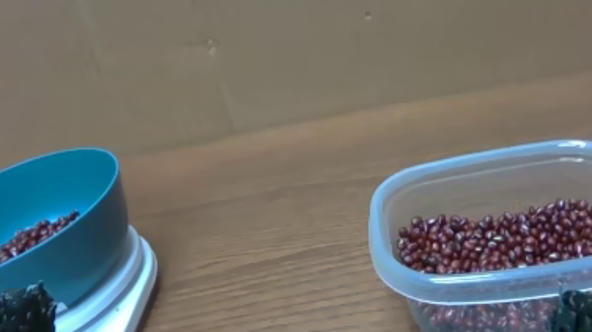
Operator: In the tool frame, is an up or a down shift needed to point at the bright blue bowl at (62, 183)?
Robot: Down
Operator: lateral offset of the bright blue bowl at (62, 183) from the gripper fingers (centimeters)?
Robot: 21 cm left
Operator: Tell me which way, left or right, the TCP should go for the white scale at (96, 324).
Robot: Left
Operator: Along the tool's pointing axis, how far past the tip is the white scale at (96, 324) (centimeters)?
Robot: 19 cm
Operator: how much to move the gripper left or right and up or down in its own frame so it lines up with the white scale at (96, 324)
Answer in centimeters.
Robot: 14 cm left; 20 cm down
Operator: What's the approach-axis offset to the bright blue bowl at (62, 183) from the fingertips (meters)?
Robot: 0.31 m
